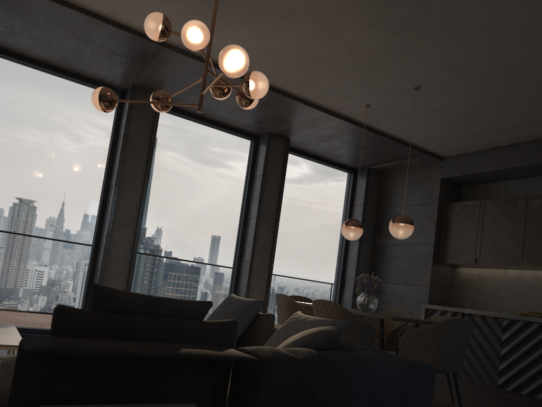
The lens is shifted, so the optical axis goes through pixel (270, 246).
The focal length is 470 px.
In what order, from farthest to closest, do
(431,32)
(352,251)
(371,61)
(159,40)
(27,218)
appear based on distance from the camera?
1. (352,251)
2. (27,218)
3. (371,61)
4. (431,32)
5. (159,40)

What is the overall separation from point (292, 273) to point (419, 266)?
1844mm

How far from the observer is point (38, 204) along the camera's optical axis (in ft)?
17.1

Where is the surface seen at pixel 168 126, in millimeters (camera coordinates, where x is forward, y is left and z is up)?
(6013, 1317, 1535)

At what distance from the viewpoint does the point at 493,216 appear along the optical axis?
6038mm

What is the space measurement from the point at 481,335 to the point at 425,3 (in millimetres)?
3880

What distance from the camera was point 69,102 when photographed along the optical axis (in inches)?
212

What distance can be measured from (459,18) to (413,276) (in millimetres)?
3972

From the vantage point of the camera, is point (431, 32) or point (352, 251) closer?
point (431, 32)

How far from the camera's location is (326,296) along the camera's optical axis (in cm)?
739

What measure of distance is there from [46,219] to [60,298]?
35.8 inches

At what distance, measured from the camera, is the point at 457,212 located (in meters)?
6.51

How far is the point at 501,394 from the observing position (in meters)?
5.36

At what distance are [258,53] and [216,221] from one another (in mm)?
2518

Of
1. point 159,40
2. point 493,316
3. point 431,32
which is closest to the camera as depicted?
point 159,40

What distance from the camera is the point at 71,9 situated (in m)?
4.04

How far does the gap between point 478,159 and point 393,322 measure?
2.56 m

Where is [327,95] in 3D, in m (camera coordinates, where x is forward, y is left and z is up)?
(5.16, -0.62, 1.66)

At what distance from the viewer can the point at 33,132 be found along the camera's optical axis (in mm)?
5172

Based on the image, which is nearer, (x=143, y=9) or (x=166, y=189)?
(x=143, y=9)

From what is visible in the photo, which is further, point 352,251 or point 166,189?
point 352,251

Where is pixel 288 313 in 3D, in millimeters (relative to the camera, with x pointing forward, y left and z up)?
(4470, -170, -646)

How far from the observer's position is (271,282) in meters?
6.84
